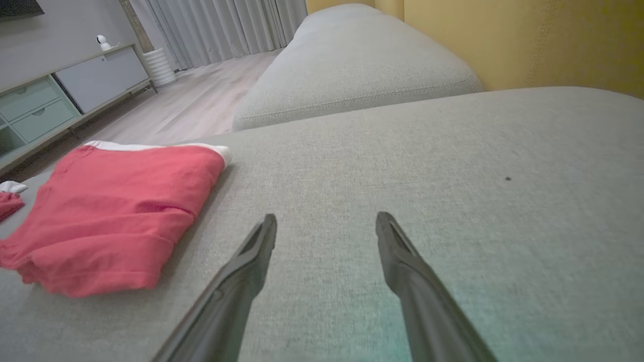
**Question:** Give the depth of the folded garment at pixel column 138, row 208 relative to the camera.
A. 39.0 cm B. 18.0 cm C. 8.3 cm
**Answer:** B. 18.0 cm

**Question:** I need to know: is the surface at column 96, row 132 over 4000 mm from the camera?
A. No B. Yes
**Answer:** A. No

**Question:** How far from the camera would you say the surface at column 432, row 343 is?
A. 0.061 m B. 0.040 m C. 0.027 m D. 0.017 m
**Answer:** A. 0.061 m

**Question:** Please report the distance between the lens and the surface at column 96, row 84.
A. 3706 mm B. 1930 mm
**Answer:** B. 1930 mm

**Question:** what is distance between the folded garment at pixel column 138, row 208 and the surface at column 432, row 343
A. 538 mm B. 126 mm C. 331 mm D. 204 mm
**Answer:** D. 204 mm

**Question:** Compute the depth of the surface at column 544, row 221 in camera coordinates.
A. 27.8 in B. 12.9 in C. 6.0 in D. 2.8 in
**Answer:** C. 6.0 in

